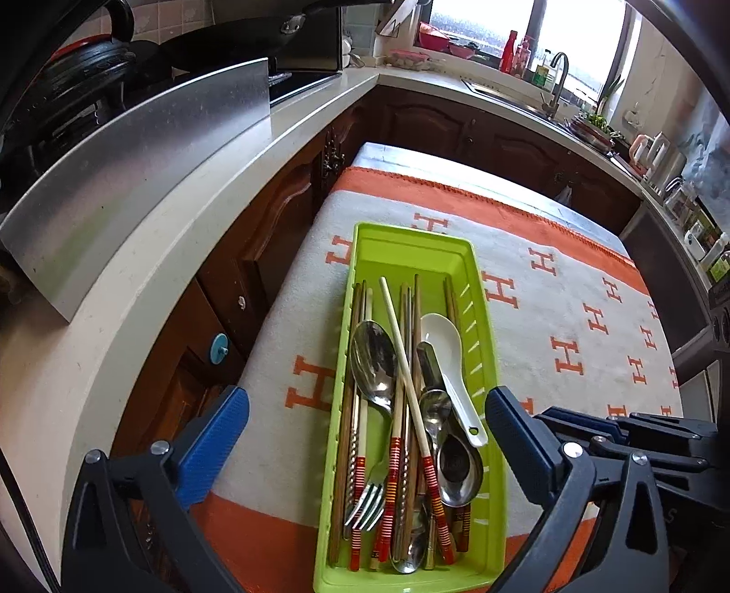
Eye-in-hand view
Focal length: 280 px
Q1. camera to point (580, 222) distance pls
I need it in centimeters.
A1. 45.4

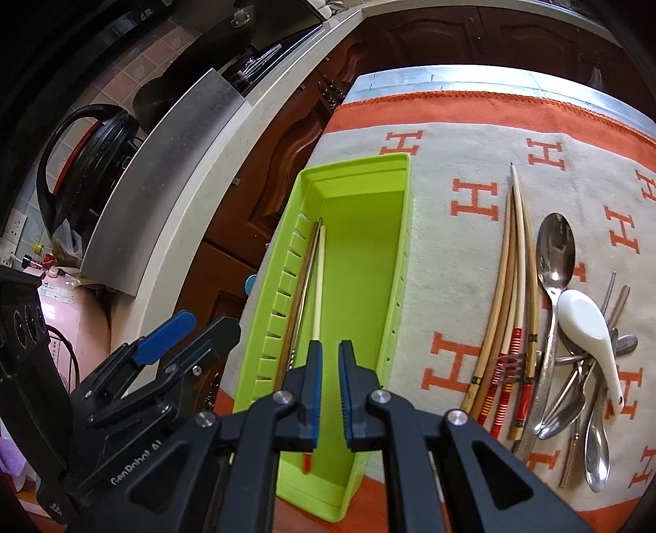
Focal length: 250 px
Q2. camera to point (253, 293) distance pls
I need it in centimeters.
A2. 28.6

